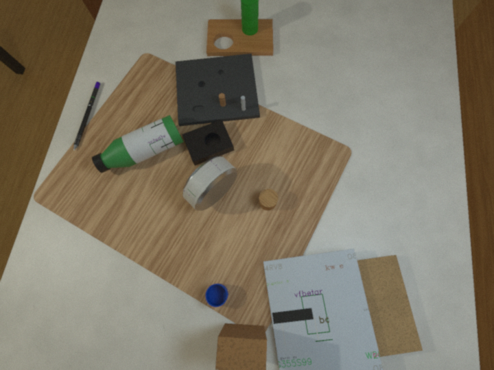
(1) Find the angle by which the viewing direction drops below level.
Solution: 73°
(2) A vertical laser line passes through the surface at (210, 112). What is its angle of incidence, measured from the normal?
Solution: 0°
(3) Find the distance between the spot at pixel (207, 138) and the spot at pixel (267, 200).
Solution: 15.2 cm
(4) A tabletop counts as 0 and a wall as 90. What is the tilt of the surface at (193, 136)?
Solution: 0°
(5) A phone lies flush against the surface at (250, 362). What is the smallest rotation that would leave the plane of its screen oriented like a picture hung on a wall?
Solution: 90°
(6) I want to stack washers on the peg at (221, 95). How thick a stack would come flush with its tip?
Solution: 2.5 cm
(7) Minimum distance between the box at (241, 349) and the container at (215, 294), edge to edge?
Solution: 2.5 cm
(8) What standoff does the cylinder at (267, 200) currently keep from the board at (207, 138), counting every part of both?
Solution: 9.1 cm
